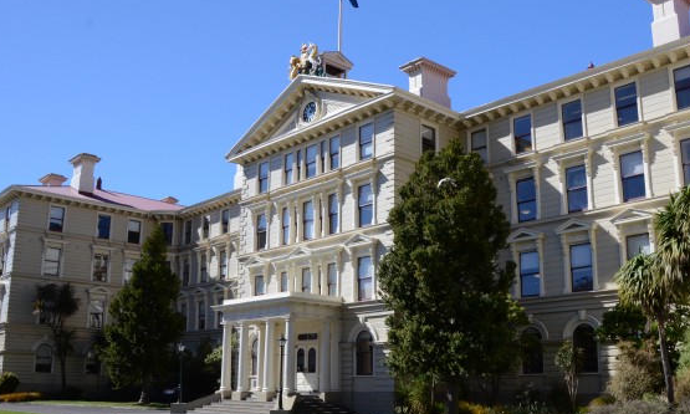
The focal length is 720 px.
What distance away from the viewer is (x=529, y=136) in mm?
34771

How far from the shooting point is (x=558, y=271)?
3205 cm

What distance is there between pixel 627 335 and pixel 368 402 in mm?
12572

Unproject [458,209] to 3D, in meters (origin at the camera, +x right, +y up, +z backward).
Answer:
(4.26, -0.09, -27.16)

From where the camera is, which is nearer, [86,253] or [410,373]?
[410,373]

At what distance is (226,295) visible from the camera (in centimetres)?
5443

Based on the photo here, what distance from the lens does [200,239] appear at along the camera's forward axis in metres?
58.6

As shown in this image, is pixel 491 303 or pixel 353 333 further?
pixel 353 333

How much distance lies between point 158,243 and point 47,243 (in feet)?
44.9

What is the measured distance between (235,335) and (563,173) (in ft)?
76.2

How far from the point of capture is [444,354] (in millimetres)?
26458

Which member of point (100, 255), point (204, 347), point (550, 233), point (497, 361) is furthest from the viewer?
point (100, 255)

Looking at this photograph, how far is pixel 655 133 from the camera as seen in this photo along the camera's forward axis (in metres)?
30.0

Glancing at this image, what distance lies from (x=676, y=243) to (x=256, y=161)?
3231 cm

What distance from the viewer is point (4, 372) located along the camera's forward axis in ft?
172

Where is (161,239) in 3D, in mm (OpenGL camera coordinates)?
(-12078, -2132, -47886)

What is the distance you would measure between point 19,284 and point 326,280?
28628mm

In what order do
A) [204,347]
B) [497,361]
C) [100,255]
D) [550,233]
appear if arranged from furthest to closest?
[100,255] → [204,347] → [550,233] → [497,361]

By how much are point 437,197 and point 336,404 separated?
40.3 feet

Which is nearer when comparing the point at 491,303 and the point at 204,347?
the point at 491,303

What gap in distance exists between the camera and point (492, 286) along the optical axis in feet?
90.4

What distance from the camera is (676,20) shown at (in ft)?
104

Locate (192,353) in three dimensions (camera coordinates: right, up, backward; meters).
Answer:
(-10.77, -10.35, -51.10)
